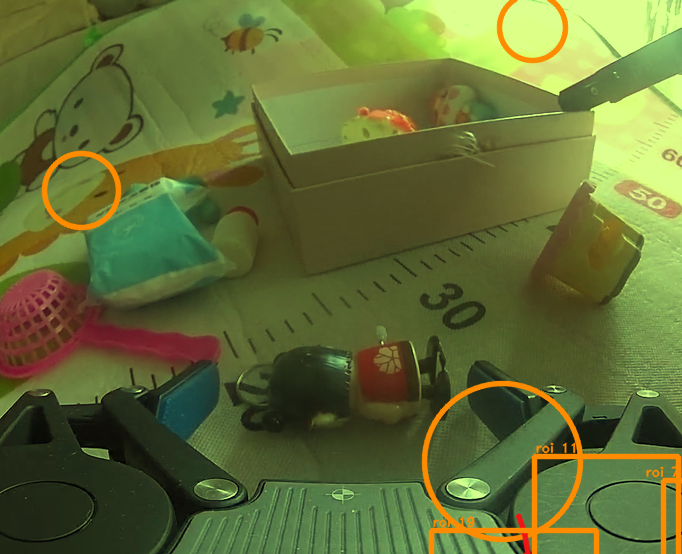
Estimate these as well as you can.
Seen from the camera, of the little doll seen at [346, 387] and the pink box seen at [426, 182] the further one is the pink box.
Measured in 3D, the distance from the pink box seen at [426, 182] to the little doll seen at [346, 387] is 0.12 m.
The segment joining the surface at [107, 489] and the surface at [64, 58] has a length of 1.24 m.
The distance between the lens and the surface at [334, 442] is 0.15 m.
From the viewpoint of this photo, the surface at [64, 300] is 0.20 m away.
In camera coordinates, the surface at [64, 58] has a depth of 0.86 m.
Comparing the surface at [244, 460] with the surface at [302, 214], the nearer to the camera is the surface at [244, 460].
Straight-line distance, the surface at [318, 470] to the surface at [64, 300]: 0.16 m.
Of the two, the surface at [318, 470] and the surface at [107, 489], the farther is the surface at [318, 470].
